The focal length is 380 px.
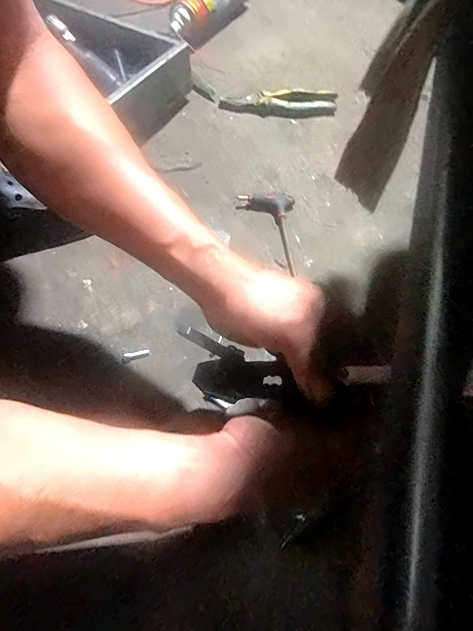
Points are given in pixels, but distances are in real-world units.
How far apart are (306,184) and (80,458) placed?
0.485 meters

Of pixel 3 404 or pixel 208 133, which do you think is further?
pixel 208 133

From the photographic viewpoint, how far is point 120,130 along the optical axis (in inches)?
10.71

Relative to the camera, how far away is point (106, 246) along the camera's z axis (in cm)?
47.9

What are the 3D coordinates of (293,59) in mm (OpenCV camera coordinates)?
(110, -490, 723)

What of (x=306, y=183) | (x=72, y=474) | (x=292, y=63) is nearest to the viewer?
(x=72, y=474)

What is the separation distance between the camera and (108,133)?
0.265 meters

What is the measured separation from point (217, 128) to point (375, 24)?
48.4 centimetres

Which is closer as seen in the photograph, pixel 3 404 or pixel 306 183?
pixel 3 404

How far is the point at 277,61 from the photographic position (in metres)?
0.715

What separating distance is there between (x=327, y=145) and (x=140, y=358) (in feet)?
1.508

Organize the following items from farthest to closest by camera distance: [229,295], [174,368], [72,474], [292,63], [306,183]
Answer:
[292,63]
[306,183]
[174,368]
[229,295]
[72,474]

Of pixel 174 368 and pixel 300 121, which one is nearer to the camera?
pixel 174 368

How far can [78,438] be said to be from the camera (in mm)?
227

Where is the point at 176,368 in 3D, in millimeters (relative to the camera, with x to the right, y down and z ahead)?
(-65, 58, 408)

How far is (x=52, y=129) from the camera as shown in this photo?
0.835ft

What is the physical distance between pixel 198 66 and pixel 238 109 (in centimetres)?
13.5

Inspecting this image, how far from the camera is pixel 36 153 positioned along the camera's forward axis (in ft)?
0.848

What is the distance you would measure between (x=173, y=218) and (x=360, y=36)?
783mm

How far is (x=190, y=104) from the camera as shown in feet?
2.109

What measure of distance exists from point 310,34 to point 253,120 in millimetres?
318

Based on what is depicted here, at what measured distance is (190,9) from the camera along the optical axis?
682 mm

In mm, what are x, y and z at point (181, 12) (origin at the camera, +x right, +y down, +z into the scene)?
(-100, -547, 682)
